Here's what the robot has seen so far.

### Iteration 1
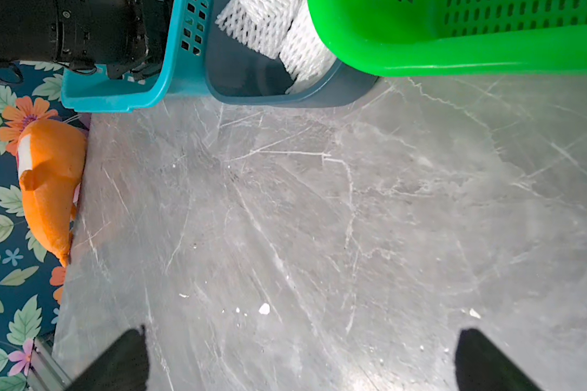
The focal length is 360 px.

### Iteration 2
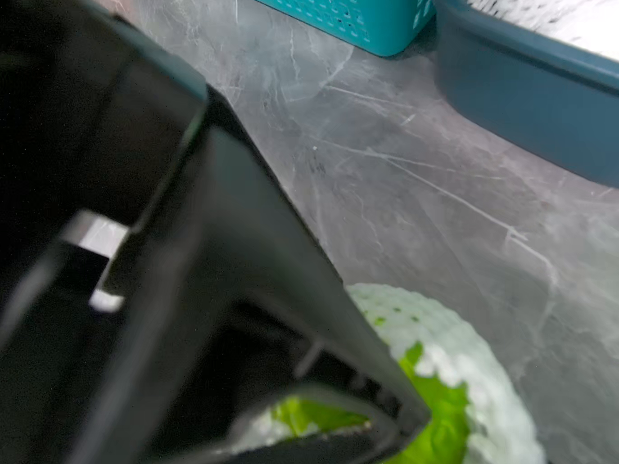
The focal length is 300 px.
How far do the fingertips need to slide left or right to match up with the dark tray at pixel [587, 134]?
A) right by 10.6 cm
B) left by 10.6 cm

A

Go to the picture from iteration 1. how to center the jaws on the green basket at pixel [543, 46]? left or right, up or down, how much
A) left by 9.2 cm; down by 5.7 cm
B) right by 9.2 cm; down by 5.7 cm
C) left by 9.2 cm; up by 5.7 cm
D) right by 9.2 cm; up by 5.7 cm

D

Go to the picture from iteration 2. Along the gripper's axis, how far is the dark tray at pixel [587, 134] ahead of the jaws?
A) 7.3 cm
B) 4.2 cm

A

